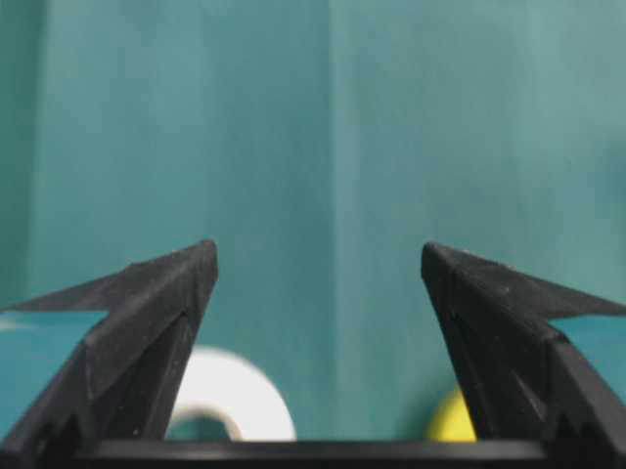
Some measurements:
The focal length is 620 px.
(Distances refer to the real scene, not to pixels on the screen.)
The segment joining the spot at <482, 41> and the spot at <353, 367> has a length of 0.18 m.
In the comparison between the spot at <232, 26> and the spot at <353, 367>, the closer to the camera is the spot at <353, 367>.
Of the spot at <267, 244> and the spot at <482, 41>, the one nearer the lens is the spot at <267, 244>.
